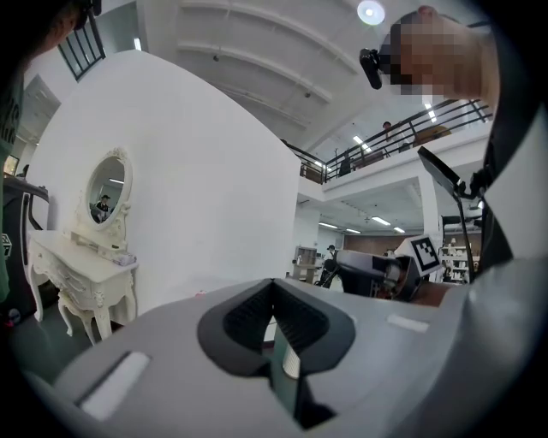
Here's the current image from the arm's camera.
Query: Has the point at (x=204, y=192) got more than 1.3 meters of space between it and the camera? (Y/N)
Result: N
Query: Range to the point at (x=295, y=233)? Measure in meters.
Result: 4.30
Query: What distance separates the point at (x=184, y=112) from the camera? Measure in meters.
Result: 0.87
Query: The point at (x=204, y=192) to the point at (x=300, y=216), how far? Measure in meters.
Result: 3.83
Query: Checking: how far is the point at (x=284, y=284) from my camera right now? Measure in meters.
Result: 0.10
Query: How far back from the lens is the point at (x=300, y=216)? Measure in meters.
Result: 4.44
